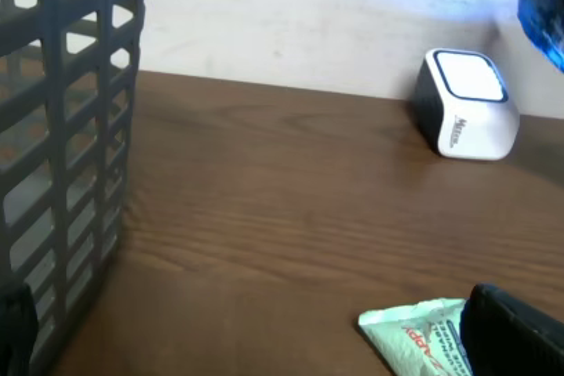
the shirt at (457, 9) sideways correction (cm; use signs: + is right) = no shirt in view
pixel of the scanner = (469, 107)
